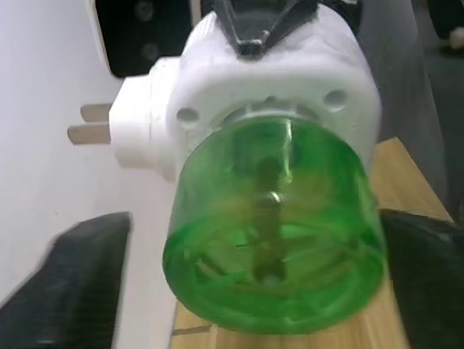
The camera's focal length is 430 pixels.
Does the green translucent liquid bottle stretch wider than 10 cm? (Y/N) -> N.
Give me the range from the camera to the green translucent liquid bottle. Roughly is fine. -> 8 cm.
